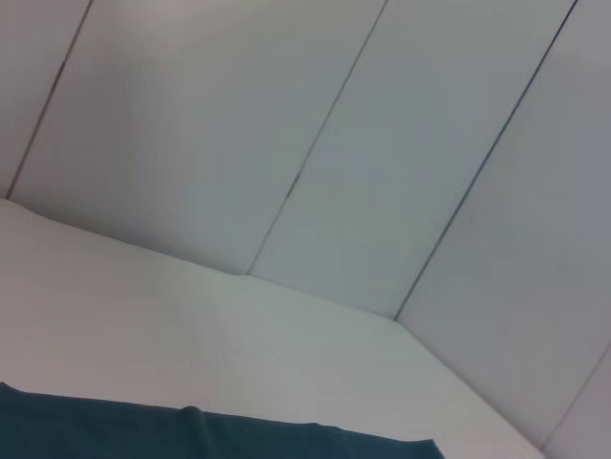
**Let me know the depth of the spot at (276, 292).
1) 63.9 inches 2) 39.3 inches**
2

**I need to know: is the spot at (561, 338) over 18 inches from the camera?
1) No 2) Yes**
2

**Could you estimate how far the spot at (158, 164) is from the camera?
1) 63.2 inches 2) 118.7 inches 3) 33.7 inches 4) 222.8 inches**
3

